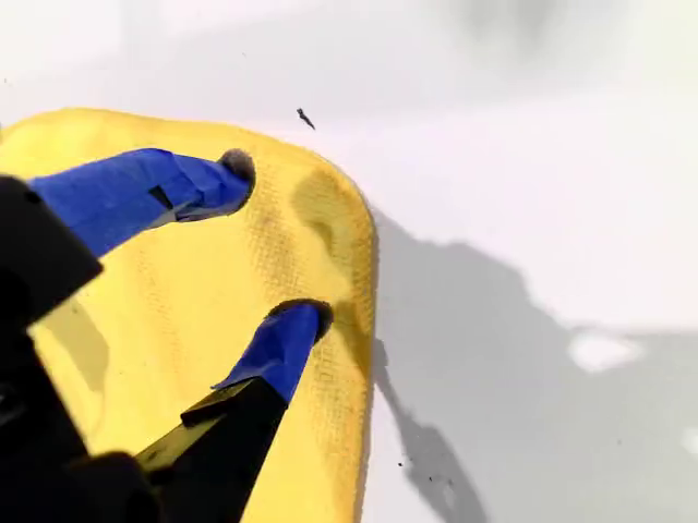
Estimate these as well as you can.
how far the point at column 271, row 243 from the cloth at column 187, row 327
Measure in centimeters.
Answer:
I'd say 6.3 cm.
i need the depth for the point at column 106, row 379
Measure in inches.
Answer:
Estimated at 9.6 in.
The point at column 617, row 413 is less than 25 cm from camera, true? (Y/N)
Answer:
Y
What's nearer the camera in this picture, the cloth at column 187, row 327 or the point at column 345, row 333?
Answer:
The closer one is the point at column 345, row 333.
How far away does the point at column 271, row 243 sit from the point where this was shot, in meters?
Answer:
Close to 0.159 m.
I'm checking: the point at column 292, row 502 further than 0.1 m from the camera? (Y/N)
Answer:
Y
